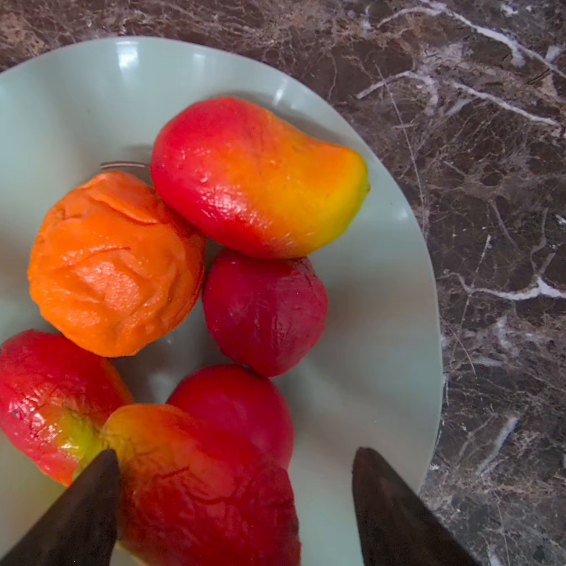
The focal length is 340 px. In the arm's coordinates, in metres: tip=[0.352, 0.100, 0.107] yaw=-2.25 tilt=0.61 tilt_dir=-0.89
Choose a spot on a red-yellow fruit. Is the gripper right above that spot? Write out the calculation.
Red-yellow fruit: pixel (200, 484)
Spot straight below the gripper: (236, 464)
Gap right in the image ≈ -0.011 m
Gap up in the image ≈ -0.001 m
Image right, in the arm's axes = (cos(yaw), sin(yaw)) = (cos(-2.25), sin(-2.25)) = (-0.628, -0.778)
Image up, in the arm's axes = (-sin(yaw), cos(yaw)) = (0.778, -0.628)
Move = gap right · image right + gap up · image up = -0.011 · (-0.628, -0.778) + (-0.001) · (0.778, -0.628) = (0.006, 0.009) m
New position = tip + move = (0.352, 0.100) + (0.006, 0.009) = (0.358, 0.109) m
Distance to move = √(0.006² + 0.009²) = 0.011 m
Lined up (within 0.02 m)? 0.011 < 0.02, so yes
